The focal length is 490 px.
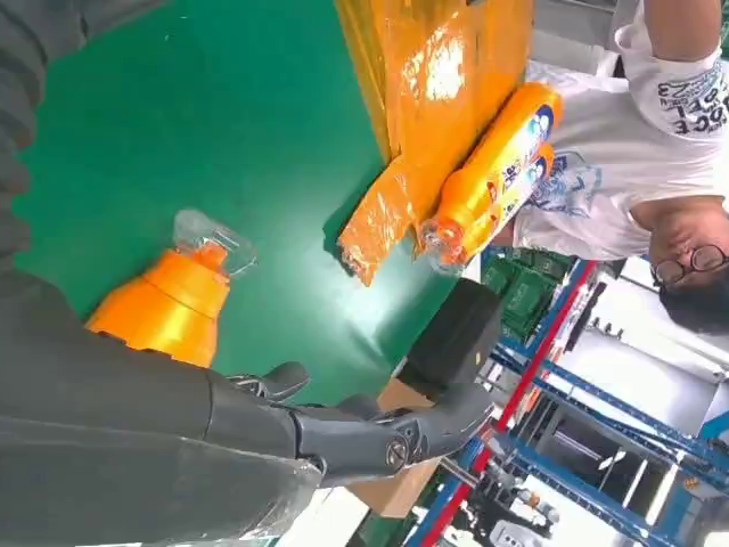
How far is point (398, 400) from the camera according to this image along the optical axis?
893 millimetres

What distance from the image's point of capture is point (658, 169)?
2.569 ft

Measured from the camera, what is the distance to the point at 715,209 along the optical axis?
0.77m

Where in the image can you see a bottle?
(163, 311)

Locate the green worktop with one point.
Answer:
[215, 127]

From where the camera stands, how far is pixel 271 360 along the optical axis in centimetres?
52.4

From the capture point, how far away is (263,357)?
0.51 metres
